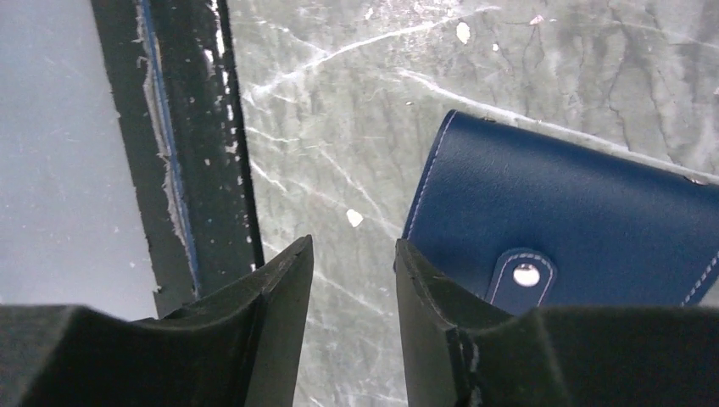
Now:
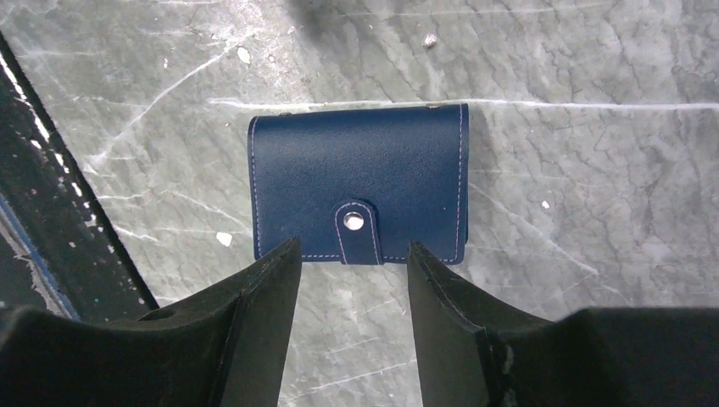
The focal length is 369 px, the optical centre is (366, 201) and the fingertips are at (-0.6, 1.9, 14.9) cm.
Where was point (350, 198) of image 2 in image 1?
[536, 250]
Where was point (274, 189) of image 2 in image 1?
[443, 198]
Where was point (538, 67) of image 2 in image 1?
out of view
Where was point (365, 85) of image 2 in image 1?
[602, 117]
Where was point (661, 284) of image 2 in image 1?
out of view
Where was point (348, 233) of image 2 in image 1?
[510, 284]
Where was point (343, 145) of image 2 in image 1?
[552, 185]
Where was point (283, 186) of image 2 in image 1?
[456, 200]
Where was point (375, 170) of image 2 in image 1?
[582, 230]
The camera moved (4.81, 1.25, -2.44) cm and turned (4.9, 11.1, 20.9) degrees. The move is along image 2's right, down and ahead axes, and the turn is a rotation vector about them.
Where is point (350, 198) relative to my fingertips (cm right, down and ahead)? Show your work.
Same point in image 1: (536, 250)
Lens distortion: small
With the camera's turn undone = (536, 250) rotated by (-4.9, -11.1, -20.9) degrees = (469, 229)
Parallax in x = 469 - 350 = 119 px
Pixels from centre = 469 - 366 = 103 px
Depth = (focal length * move right - pixels from centre * move ahead) / parallax = (369 * 4.81 - 103 * (-2.44)) / 119 = (1774.89 - (-251.32)) / 119 = 2026.21 / 119 = 17.0 cm
Right of the camera = (x - centre x) * depth / focal length = (350 - 366) * 17.0 / 369 = -0.7 cm
Down from the camera = (y - centre y) * depth / focal length = (198 - 201) * 17.0 / 369 = -0.1 cm
From the fingertips = (right, down, depth) - fingertips = (-0.7, -0.1, 17.0) - (-0.6, 1.9, 14.9) = (-0.1, -2.0, 2.1) cm
Would the fingertips close on that exact spot? no
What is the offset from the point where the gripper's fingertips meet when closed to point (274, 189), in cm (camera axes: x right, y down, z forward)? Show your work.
Same point in image 1: (443, 198)
Lens distortion: small
With the camera's turn undone = (443, 198) rotated by (-4.9, -11.1, -20.9) degrees = (372, 215)
Parallax in x = 372 - 274 = 98 px
Pixels from centre = 372 - 366 = 6 px
Depth = (focal length * move right - pixels from centre * move ahead) / parallax = (369 * 4.81 - 6 * (-2.44)) / 98 = (1774.89 - (-14.64)) / 98 = 1789.53 / 98 = 18.3 cm
Right of the camera = (x - centre x) * depth / focal length = (274 - 366) * 18.3 / 369 = -4.6 cm
Down from the camera = (y - centre y) * depth / focal length = (189 - 201) * 18.3 / 369 = -0.6 cm
From the fingertips = (right, down, depth) - fingertips = (-4.6, -0.6, 18.3) - (-0.6, 1.9, 14.9) = (-4.0, -2.5, 3.4) cm
Would the fingertips close on that exact spot? no
